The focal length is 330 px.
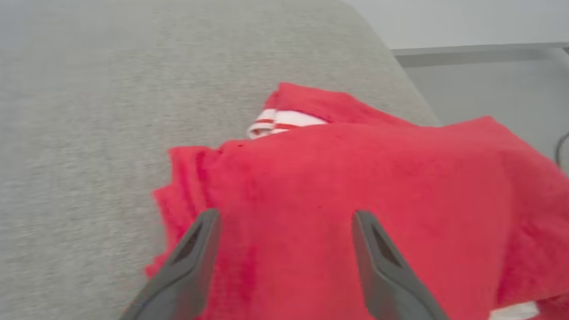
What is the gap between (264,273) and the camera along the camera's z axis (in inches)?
5.43

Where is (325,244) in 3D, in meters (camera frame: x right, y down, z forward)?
(0.018, 0.036, 0.141)

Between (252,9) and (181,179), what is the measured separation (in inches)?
9.02

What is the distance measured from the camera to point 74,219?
0.17 meters

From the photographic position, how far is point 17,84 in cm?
21.6

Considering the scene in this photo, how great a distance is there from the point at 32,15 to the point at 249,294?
29.7 cm

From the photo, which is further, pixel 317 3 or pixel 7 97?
pixel 317 3

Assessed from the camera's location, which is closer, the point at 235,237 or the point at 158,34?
the point at 235,237

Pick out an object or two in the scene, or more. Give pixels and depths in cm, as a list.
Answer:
- garment [390,190]: 16.1 cm

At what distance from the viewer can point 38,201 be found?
0.17 m

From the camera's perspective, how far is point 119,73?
23.7 centimetres

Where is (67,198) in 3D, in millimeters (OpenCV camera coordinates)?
(-115, 20, 172)

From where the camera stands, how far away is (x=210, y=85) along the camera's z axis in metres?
0.24

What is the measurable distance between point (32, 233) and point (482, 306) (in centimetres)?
21.3

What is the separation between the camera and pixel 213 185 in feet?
0.54

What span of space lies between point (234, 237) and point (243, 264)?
1.2 centimetres

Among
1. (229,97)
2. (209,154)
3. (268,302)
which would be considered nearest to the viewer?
(268,302)

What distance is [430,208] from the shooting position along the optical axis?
15.8 centimetres
